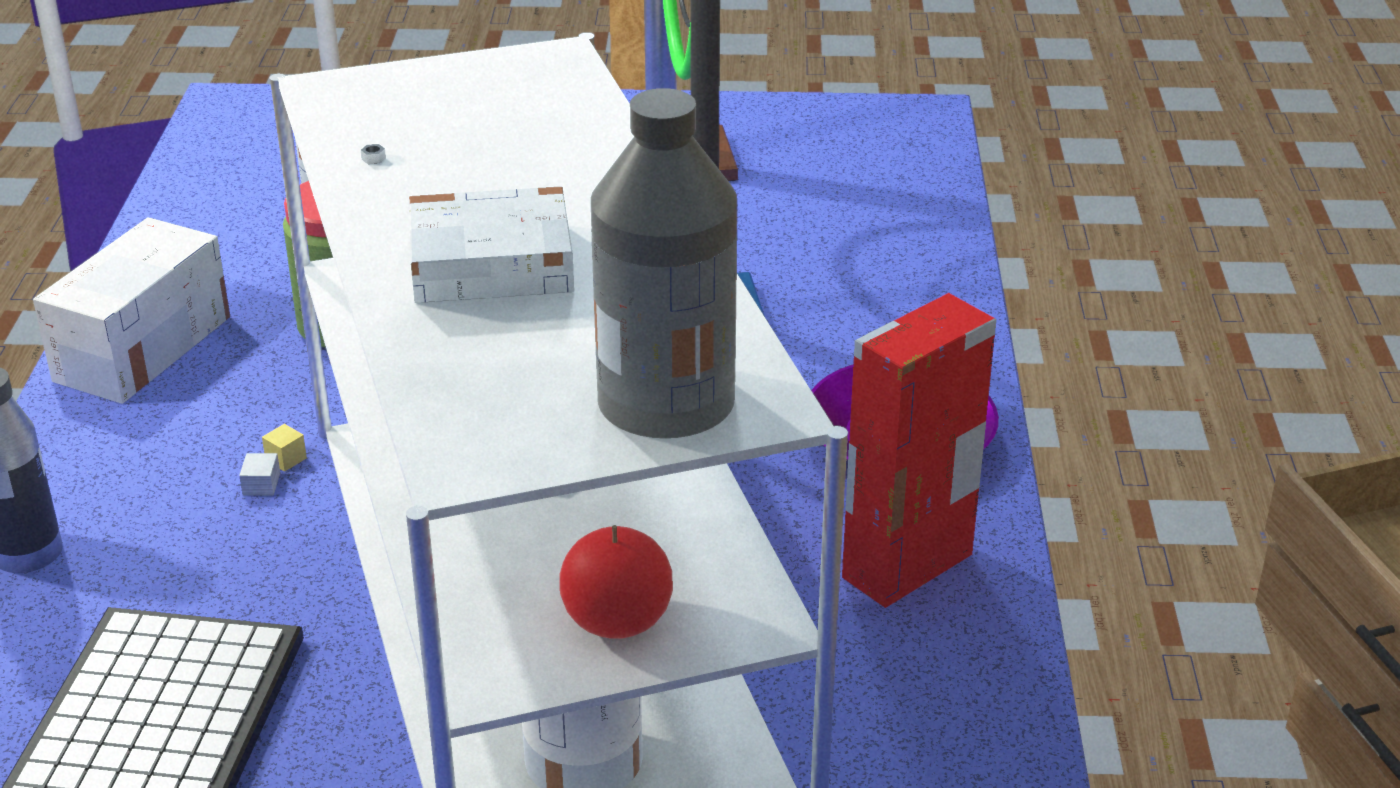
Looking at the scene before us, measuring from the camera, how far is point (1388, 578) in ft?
6.338

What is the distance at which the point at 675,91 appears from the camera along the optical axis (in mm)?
904

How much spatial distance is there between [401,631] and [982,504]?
41.3 centimetres

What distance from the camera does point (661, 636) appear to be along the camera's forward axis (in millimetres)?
1052

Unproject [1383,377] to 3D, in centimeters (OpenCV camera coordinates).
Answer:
(109.6, -2.6, 316.4)

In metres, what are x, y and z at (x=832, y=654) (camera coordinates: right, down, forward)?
(0.070, 0.138, 1.043)

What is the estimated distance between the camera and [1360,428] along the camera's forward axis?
120.09 inches

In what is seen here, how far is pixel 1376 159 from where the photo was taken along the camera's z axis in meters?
3.762

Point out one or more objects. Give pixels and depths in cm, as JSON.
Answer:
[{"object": "box", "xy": [490, 244], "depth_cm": 106.0}]

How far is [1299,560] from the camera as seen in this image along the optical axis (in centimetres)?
207.7

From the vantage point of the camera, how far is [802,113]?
1870 mm

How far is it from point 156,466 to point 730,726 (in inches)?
19.25

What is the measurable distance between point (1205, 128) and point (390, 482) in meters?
3.002

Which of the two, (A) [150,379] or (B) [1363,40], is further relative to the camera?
(B) [1363,40]

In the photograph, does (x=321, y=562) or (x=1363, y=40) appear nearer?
(x=321, y=562)

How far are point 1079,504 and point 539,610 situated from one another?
1.937 m

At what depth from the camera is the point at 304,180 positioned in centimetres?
157.5

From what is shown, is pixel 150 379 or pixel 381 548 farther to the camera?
pixel 150 379
